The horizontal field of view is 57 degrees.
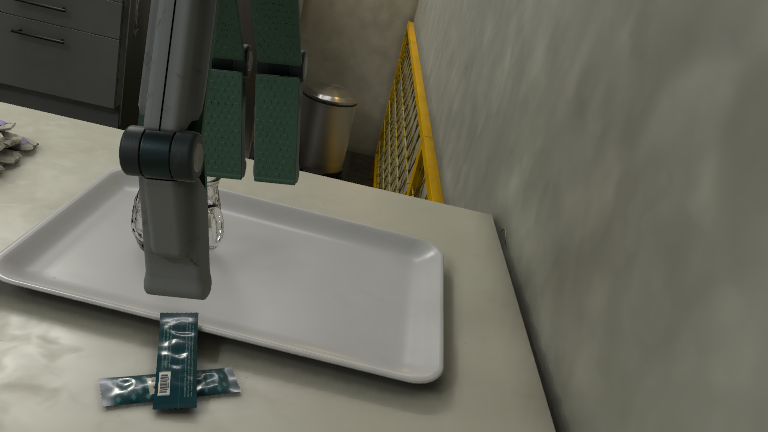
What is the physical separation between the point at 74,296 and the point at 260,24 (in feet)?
0.94

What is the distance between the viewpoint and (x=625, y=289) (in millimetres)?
518

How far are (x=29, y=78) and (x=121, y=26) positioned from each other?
447 millimetres

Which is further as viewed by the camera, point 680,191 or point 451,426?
point 451,426

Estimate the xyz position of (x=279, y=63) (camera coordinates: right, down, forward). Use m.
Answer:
(-0.062, -0.090, 0.414)

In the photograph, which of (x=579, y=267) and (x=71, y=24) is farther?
(x=71, y=24)

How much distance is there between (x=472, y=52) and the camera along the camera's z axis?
4.700 ft

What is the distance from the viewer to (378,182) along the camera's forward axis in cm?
295.2

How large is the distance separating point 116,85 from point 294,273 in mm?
2449

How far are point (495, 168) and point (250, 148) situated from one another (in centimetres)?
204.6

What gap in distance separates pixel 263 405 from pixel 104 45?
260.3 centimetres

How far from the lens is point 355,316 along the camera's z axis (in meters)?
0.64

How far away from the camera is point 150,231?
289mm

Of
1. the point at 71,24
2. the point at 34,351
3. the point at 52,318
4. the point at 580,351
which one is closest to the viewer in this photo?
the point at 34,351

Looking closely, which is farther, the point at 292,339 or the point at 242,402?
the point at 292,339

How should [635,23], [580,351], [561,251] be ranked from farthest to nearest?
[561,251]
[635,23]
[580,351]

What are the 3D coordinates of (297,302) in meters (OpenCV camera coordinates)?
(-0.079, 0.079, 0.636)

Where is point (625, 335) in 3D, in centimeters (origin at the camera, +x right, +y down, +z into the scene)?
(17.3, 8.6, 50.2)

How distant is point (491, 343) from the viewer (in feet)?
2.15

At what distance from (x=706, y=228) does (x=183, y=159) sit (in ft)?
1.05

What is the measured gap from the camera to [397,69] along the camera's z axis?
10.991 feet

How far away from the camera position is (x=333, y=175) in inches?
124.03

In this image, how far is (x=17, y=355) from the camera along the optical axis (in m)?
0.49
